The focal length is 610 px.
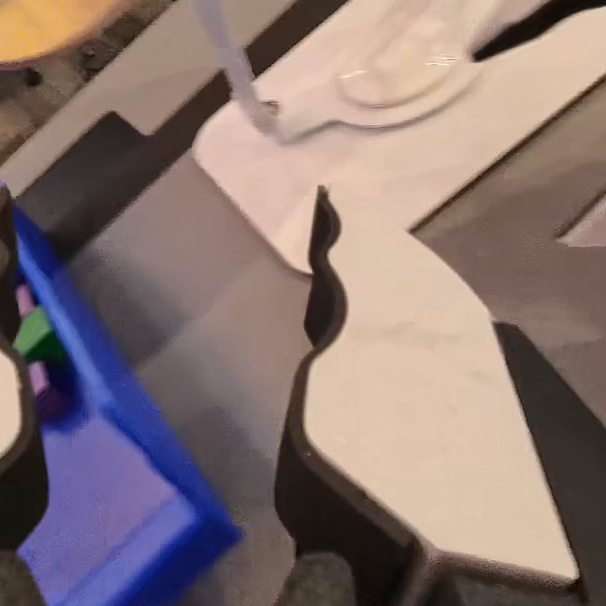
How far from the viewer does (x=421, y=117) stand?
316mm

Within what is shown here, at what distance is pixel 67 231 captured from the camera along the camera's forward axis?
398 millimetres

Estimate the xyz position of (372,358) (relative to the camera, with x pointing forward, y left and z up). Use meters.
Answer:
(0.088, -0.008, -0.006)

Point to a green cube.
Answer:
(33,330)

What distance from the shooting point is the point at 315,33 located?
0.39 meters

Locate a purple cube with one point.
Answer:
(45, 387)

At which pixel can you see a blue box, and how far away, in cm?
(130,481), 27.6 cm

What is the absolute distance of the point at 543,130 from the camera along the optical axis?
0.949 ft

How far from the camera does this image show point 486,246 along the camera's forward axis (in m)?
0.27

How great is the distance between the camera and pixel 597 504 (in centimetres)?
7.6

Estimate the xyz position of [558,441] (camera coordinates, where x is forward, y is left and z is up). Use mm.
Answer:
(82, -28, -15)

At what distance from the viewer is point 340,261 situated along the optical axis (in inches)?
4.11

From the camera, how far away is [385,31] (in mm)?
348
